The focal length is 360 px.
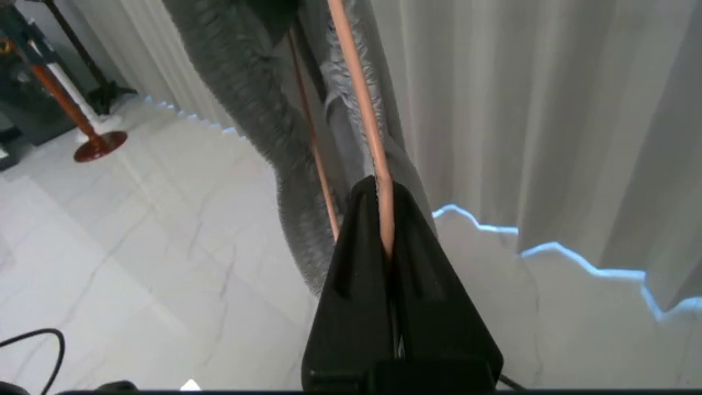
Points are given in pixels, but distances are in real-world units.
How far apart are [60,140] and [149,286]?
2.142m

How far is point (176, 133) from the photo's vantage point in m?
2.532

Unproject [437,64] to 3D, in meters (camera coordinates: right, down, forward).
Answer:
(0.286, -0.427, 1.130)

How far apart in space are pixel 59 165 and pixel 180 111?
0.921 metres

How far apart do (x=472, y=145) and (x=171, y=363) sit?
1316mm

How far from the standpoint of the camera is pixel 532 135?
3.427ft

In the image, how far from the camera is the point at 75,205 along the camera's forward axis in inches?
82.59

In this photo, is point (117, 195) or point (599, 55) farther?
point (117, 195)

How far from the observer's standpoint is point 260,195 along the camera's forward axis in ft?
6.046

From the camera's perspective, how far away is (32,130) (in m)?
2.741

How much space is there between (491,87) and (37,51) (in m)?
2.855

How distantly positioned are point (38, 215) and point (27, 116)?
112.6 cm

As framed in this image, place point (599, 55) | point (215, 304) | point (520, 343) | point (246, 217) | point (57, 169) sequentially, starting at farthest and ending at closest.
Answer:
1. point (57, 169)
2. point (246, 217)
3. point (215, 304)
4. point (520, 343)
5. point (599, 55)

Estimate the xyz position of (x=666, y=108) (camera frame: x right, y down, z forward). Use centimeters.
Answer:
(71.1, -19.8, 77.4)

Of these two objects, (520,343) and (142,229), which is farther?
(142,229)

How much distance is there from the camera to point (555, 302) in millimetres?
1122

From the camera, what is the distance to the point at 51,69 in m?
2.383

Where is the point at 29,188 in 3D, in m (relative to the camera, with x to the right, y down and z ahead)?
(-2.169, -0.060, 2.365)

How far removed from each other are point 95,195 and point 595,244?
8.336 feet

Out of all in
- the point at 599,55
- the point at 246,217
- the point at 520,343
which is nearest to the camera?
the point at 599,55

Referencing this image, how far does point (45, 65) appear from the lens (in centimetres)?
235.3

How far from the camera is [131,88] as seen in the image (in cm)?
321.4

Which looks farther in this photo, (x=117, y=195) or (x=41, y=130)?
(x=41, y=130)
